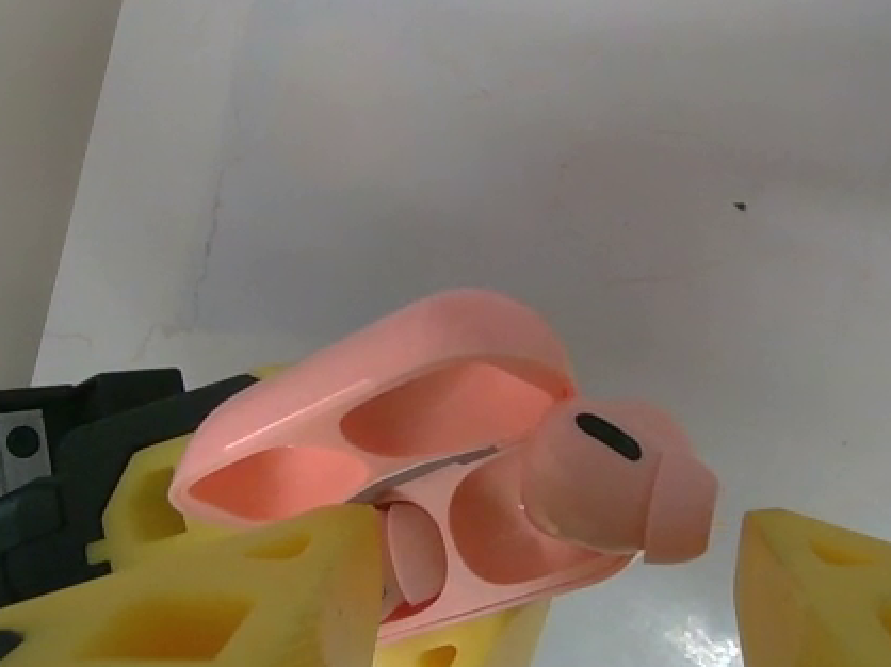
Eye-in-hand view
Could you tell me the side and height adjustment to line the gripper up with the pink earbud near (617, 480)? right by 0.7 centimetres and up by 0.4 centimetres
How far must I push the gripper forward so the fingertips line up with the pink earbud near (617, 480)? 0.6 centimetres
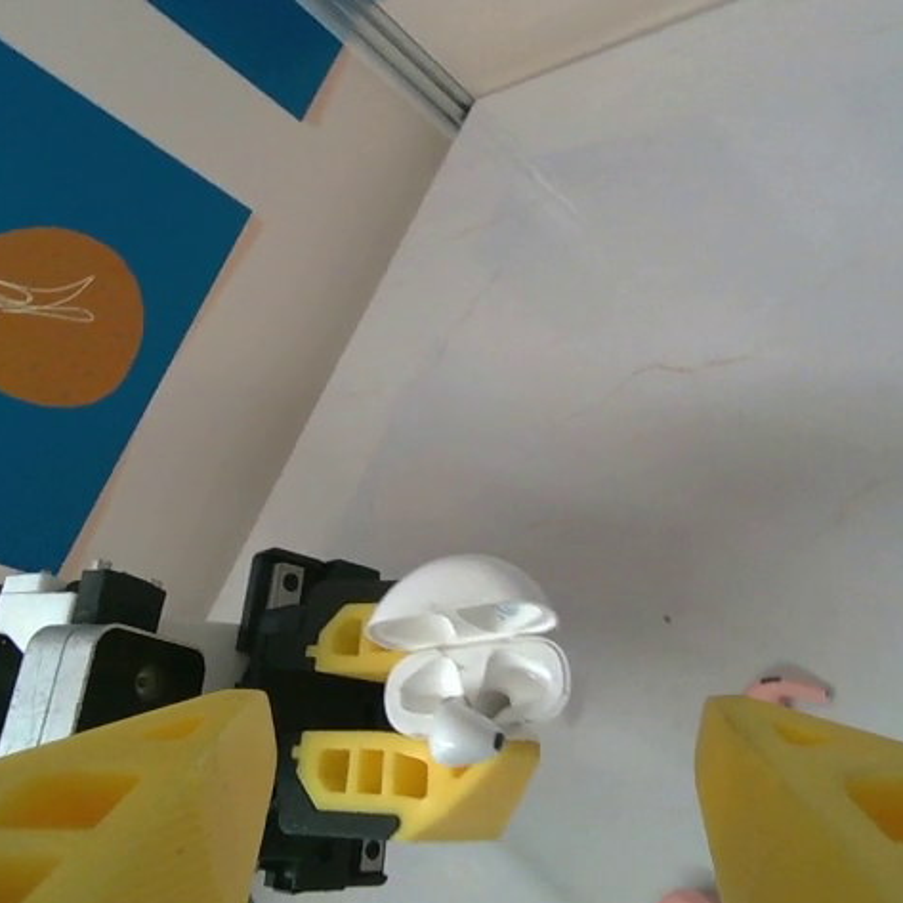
Could you tell me the side and height adjustment to line the gripper up with the earbud near (464, 735)? left by 0.4 centimetres and down by 5.2 centimetres
How far must I push the gripper forward so the fingertips line up with the earbud near (464, 735)? 4.7 centimetres
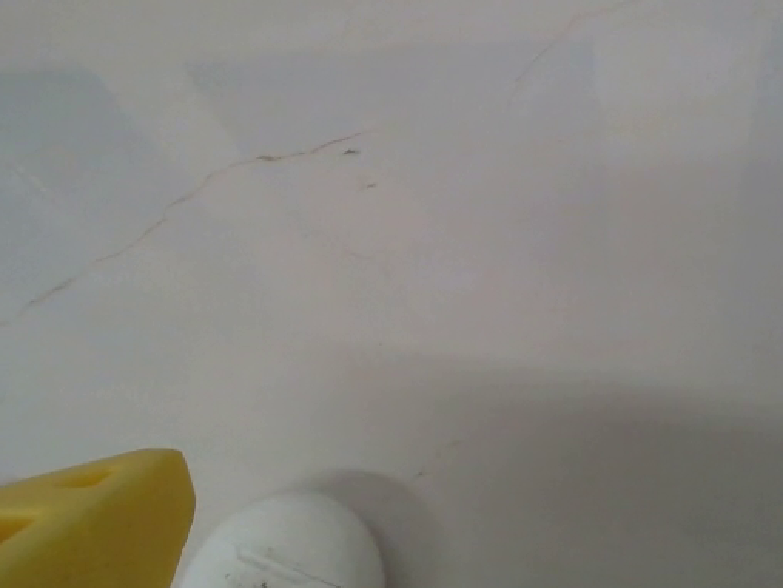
Could you tell me the side and height adjustment to line the gripper up with the white disc? left by 4.4 centimetres and down by 4.9 centimetres
How far must I push the gripper forward so the fingertips line up with the white disc? 2.1 centimetres
